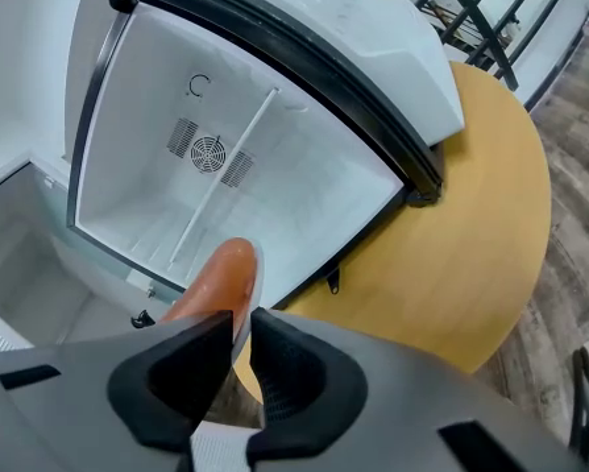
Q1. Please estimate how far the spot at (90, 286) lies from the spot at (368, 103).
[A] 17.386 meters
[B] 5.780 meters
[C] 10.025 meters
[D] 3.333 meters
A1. [D]

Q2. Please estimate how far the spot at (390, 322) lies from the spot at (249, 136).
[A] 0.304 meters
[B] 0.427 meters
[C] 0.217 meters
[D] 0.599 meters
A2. [B]

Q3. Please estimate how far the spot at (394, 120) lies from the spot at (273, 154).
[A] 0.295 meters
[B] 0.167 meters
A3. [A]

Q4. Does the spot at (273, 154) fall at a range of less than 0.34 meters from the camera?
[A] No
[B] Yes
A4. [A]

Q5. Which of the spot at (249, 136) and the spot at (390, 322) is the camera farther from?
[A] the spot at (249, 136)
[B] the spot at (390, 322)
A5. [A]

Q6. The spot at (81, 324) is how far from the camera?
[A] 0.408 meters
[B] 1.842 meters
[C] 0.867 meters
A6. [B]

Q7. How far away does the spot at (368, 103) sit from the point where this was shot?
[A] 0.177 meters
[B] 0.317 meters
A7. [A]

